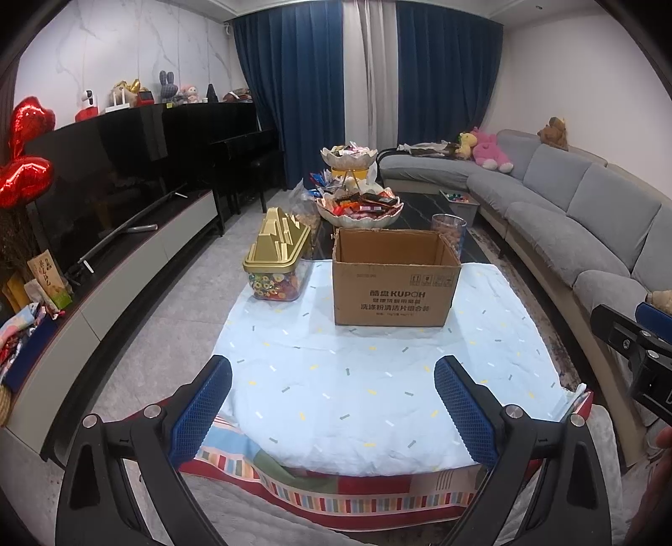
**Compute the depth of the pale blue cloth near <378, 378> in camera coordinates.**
42.6 cm

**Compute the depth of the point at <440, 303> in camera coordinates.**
47.0 cm

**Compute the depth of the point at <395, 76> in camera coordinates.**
204.9 cm

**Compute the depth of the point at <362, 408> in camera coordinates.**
38.1 cm

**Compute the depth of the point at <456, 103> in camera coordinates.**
209.7 cm

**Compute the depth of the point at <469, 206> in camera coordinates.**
174.0 cm

